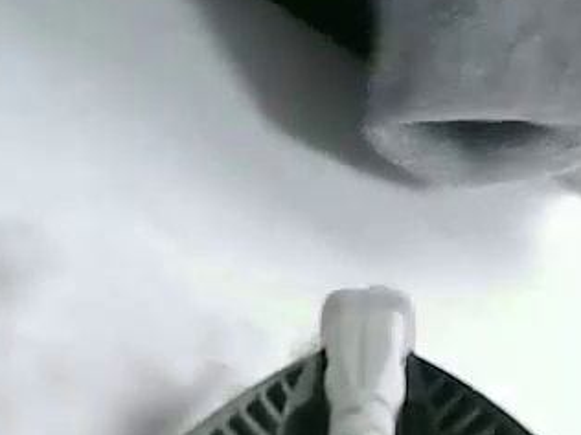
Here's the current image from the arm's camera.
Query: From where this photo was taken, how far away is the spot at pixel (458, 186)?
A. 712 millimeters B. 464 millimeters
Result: B
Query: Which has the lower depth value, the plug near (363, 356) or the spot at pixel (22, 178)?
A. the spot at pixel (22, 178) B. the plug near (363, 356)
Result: B
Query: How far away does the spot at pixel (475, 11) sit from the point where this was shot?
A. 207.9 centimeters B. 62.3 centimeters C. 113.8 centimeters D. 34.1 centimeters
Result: D
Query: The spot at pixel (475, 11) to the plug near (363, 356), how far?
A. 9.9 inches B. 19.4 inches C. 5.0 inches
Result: A
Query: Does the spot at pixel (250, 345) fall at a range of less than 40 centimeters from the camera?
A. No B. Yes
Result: B
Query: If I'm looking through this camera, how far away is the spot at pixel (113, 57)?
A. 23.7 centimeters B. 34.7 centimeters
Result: B
